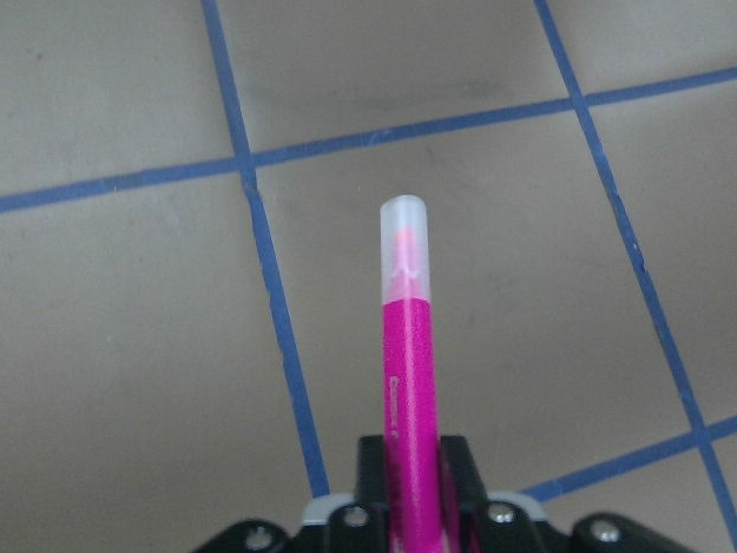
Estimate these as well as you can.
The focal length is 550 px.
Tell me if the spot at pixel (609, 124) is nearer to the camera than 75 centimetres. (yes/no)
yes
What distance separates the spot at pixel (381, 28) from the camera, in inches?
15.1 inches.
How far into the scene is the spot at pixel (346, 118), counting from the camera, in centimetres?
Somewhere near 36.3 centimetres.
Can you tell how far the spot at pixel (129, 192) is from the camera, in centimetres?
Somewhere near 33.2 centimetres.
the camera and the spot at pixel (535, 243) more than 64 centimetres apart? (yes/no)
no
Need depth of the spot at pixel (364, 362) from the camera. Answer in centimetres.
Its depth is about 32.7 centimetres.
